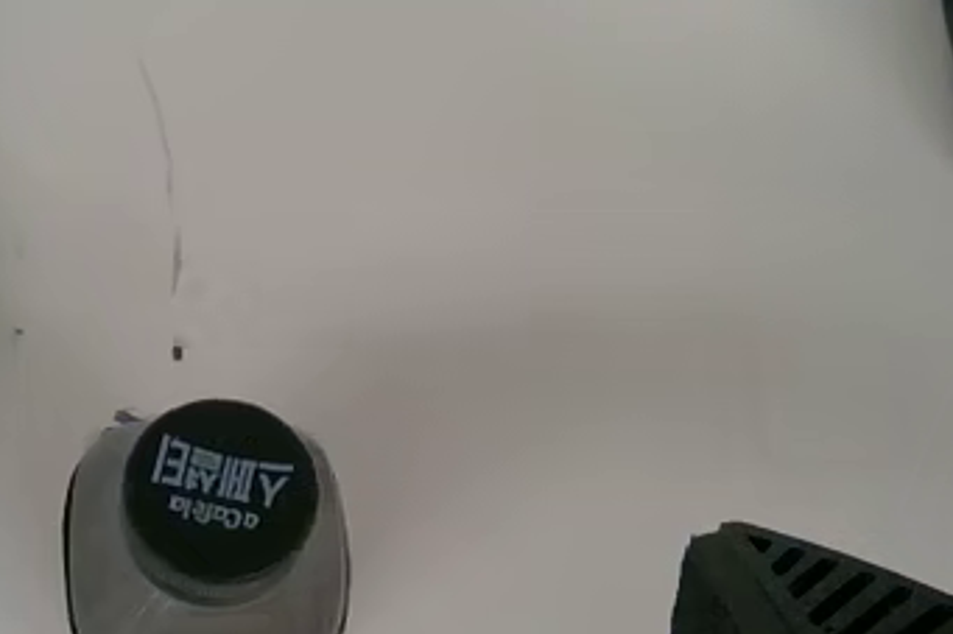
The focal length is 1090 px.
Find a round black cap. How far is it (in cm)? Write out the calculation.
Position in the image: (219, 481)
Edge pixels: (124, 492), (317, 492)
Apparent size = 317 - 124 = 193 px
True size ≈ 3.7 cm
Depth = focal length · true size / apparent size = 1090 · 3.7 / 193 = 20.9 cm
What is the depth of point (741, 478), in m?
0.42
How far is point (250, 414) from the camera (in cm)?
22.0
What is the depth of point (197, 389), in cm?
39.4
